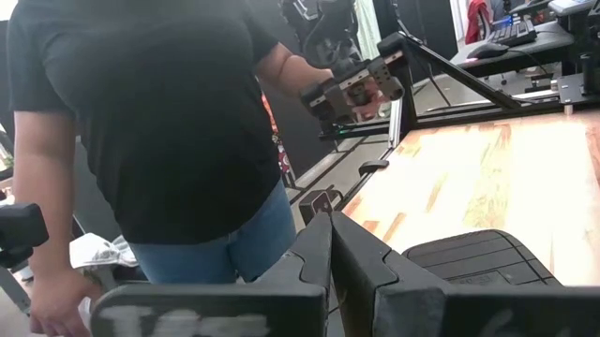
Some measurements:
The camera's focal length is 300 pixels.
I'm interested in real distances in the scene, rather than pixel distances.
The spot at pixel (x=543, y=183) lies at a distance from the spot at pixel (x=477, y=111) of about 33 cm.
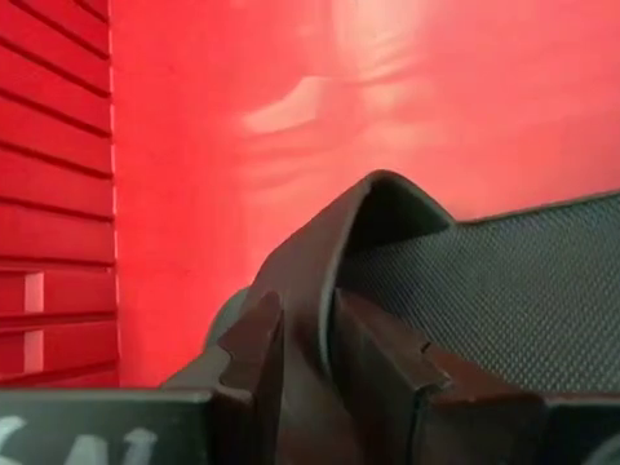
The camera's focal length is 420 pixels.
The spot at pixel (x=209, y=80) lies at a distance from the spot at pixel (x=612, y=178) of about 23 cm.
